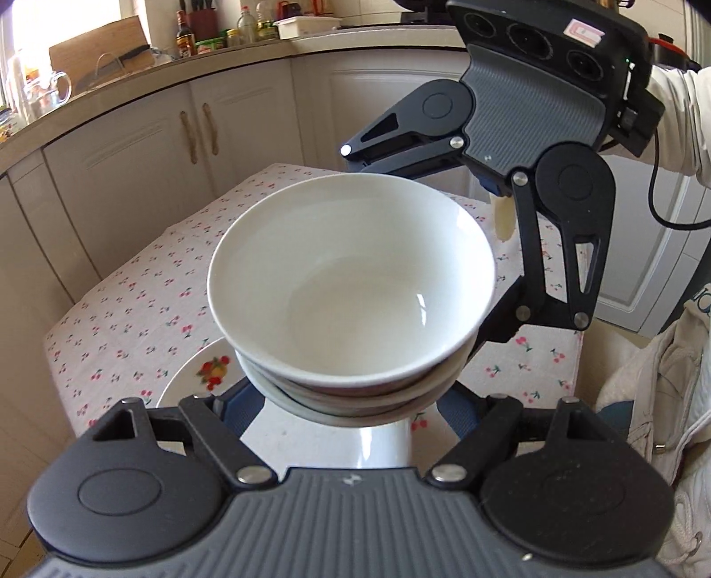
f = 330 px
The camera sees point (362,105) at a depth of 83.5 centimetres.
The segment joining point (252,141) and point (310,451) has a length of 88.2 centimetres.
By my estimate, point (623,348) is 33.0 centimetres from the camera.
From the viewpoint of this photo, point (252,141) is 84.8 centimetres away.
Of point (310,451) and point (326,397), the one with the larger depth is point (310,451).
The depth at point (417,383) is 10.3 centimetres.
